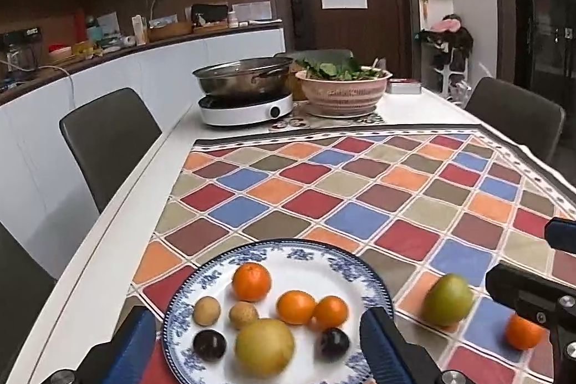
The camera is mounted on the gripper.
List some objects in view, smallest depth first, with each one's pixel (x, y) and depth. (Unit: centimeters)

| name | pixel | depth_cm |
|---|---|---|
| green pear | [264, 348] | 24.4 |
| green pear | [450, 300] | 25.7 |
| dark purple plum | [210, 345] | 27.4 |
| gray chair | [525, 116] | 63.5 |
| metal pan | [247, 79] | 74.8 |
| pink bowl | [329, 98] | 76.7 |
| gray chair | [108, 136] | 84.8 |
| green leafy vegetable | [351, 69] | 85.9 |

